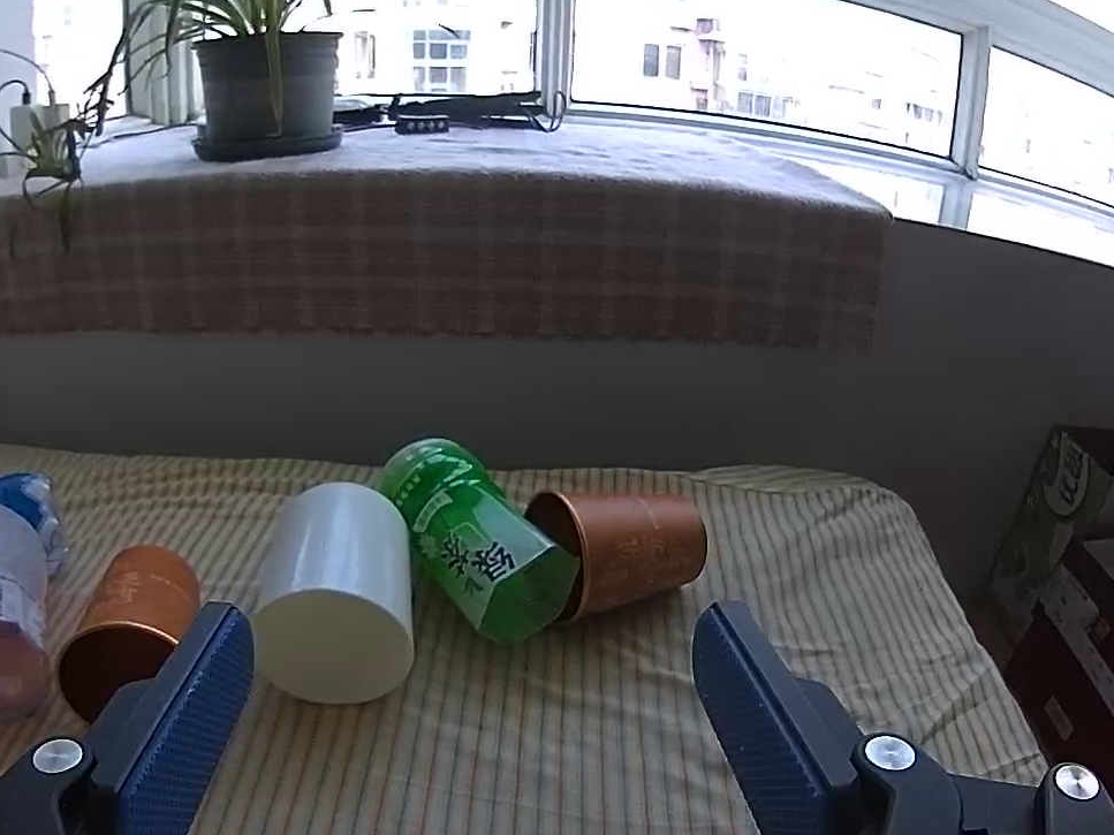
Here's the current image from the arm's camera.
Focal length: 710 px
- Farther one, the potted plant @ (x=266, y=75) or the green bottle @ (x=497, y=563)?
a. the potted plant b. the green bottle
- a
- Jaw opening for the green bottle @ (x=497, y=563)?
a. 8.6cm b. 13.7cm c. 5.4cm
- c
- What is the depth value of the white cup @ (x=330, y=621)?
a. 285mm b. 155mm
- a
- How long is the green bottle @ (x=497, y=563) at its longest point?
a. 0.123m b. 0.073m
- a
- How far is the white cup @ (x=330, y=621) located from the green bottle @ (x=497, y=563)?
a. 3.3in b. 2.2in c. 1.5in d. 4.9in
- a
